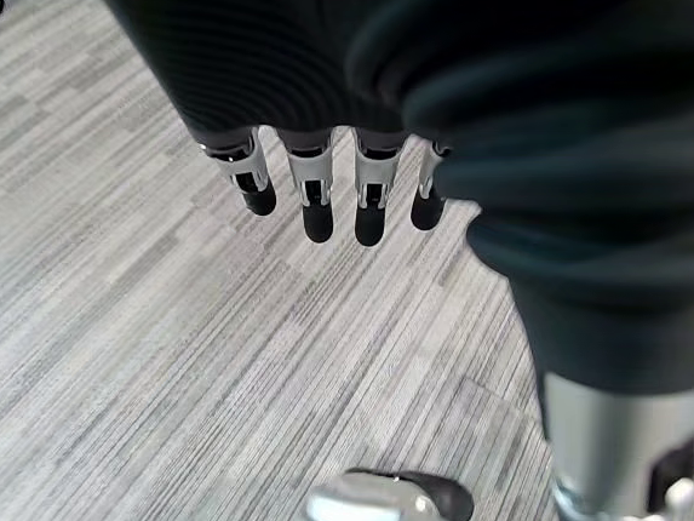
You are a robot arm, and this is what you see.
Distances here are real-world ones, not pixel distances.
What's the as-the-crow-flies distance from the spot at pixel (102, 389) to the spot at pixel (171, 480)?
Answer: 15.8cm
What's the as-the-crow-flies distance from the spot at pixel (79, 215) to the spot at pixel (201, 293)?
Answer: 24.4cm
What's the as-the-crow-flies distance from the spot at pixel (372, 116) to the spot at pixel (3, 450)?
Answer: 65.5cm
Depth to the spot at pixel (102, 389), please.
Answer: 51.7cm
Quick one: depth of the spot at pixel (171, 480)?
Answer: 47.7cm
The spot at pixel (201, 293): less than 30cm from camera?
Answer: No
